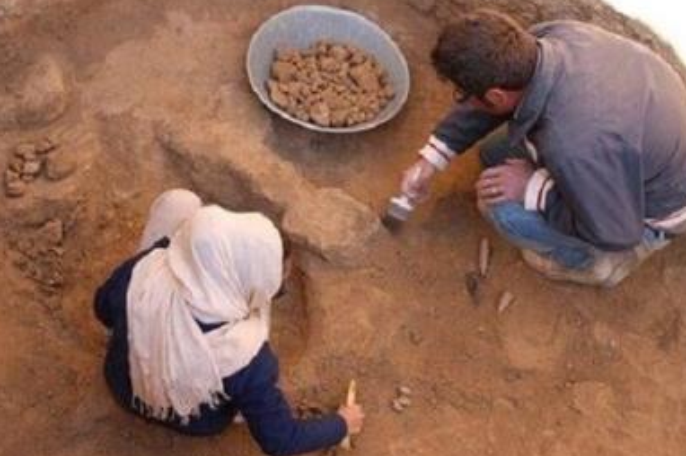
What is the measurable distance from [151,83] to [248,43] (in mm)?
421

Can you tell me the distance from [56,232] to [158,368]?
3.36ft

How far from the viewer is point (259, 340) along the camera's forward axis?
2.78m

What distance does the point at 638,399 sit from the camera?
3.54m

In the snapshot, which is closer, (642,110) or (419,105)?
(642,110)

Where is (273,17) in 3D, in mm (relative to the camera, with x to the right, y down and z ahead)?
(-262, -797, 4076)

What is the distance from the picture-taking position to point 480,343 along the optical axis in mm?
3571

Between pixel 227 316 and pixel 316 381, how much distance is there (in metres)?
0.73

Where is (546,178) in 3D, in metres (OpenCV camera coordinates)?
(0.64, -0.16, 3.43)

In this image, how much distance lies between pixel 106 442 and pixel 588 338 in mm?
1628

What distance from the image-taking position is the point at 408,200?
3.63 meters

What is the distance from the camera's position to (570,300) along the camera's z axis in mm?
3710

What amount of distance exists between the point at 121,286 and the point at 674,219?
5.85 ft

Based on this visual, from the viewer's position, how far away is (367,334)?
11.4 feet

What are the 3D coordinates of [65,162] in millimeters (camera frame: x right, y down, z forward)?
(-958, -226, 3679)

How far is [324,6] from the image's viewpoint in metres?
4.22

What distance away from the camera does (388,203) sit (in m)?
3.74

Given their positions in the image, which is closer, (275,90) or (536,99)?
(536,99)

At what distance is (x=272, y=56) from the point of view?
13.4 ft

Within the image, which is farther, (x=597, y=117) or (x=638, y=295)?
(x=638, y=295)

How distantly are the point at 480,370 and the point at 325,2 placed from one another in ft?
5.51
